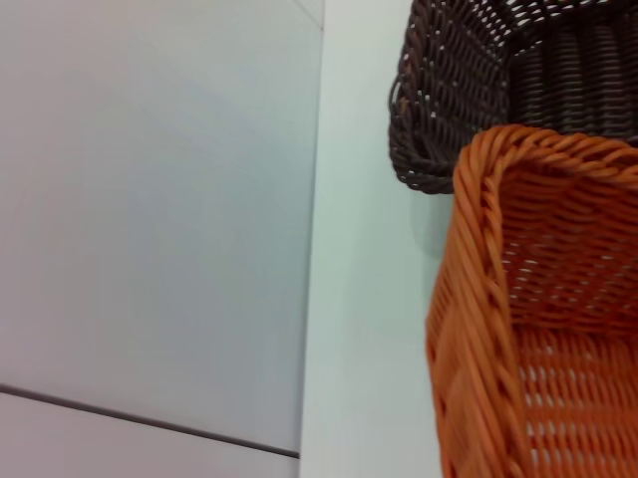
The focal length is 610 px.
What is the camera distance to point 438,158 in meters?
0.328

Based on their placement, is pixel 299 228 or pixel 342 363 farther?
pixel 299 228

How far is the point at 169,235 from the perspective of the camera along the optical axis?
1.286 feet

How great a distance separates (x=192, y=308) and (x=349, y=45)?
1.017 feet

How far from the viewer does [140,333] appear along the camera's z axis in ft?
1.170

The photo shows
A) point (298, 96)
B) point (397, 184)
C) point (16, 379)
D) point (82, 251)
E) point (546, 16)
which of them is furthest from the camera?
point (298, 96)

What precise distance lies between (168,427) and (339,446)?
0.120 meters

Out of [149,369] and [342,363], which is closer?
[149,369]

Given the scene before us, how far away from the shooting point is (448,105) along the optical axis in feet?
1.176

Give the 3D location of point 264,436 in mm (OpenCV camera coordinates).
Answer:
(-33, 134, 418)

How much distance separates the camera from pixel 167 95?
16.49 inches

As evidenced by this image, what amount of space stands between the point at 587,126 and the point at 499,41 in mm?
88

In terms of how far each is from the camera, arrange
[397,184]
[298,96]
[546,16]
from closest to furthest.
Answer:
[546,16]
[397,184]
[298,96]

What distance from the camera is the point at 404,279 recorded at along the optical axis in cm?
43.0

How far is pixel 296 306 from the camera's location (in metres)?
0.481

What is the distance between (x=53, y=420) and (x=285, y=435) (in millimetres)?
177

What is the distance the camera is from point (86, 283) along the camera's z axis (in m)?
0.336

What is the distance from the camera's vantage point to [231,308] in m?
0.422

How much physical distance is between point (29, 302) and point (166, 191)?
11.9 centimetres

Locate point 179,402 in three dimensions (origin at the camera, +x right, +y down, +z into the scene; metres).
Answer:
(-0.080, 0.097, 0.368)

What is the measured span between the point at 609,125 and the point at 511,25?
100mm

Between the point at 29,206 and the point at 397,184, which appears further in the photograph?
the point at 397,184

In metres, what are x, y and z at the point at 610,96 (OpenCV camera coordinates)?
(0.176, -0.086, 0.362)
